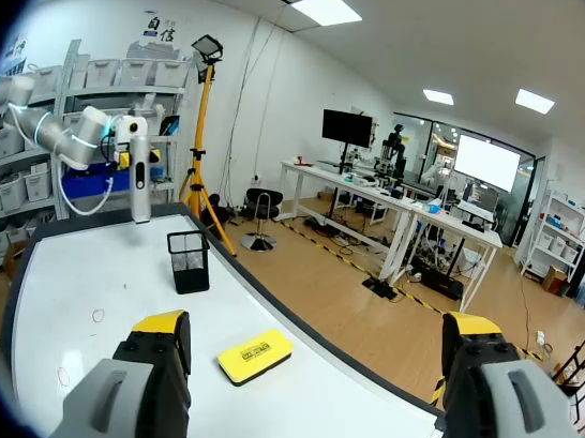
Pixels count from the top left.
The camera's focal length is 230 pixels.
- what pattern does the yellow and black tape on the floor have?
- striped
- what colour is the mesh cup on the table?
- black
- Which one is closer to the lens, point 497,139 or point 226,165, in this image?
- point 226,165
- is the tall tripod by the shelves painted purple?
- no, it's yellow-orange
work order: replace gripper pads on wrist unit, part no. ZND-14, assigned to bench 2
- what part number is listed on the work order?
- ZND-14
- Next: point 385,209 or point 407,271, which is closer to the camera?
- point 407,271
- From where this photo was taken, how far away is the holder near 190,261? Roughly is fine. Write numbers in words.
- thirty-nine centimetres
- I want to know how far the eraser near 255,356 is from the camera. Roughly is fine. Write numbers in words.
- twenty-seven centimetres
